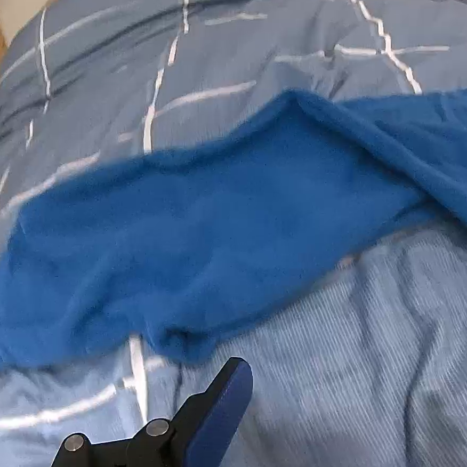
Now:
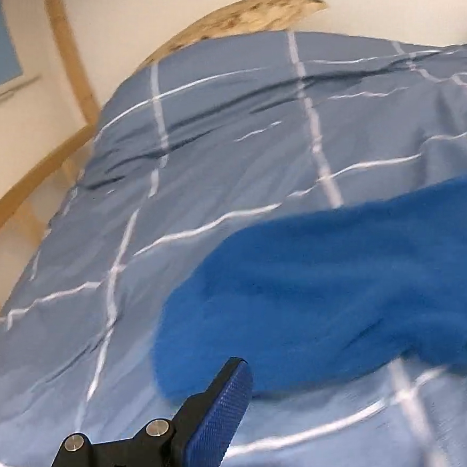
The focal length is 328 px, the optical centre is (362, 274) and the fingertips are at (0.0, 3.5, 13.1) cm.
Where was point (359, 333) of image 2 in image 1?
[85, 314]
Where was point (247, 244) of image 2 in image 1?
[37, 208]
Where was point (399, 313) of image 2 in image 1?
[121, 291]
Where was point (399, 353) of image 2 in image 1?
[132, 333]
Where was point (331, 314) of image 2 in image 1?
[72, 290]
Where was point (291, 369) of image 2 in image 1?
[46, 343]
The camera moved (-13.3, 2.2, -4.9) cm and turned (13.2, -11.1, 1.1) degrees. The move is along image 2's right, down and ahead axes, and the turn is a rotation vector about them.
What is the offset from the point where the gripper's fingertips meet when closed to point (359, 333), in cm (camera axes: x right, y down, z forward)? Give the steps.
In image 1: (85, 314)
Lens distortion: too large to triangulate
Depth: about 21.4 cm
Right of the camera = (x - centre x) * depth / focal length = (359 - 362) * 21.4 / 328 = -0.2 cm
Down from the camera = (y - centre y) * depth / focal length = (333 - 274) * 21.4 / 328 = 3.8 cm
Offset = (right, down, depth) - fingertips = (-0.2, 3.8, 21.4) - (0.0, 3.5, 13.1) = (-0.2, 0.3, 8.3) cm
Between the fingers? no
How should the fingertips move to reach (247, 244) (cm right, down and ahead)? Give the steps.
In image 1: (37, 208)
Lens distortion: too large to triangulate
Depth: about 25.7 cm
Right of the camera: about -9.4 cm
Down from the camera: about -2.4 cm
Offset = (right, down, depth) - fingertips = (-9.4, -2.4, 25.7) - (0.0, 3.5, 13.1) = (-9.4, -5.9, 12.6) cm
Between the fingers? no
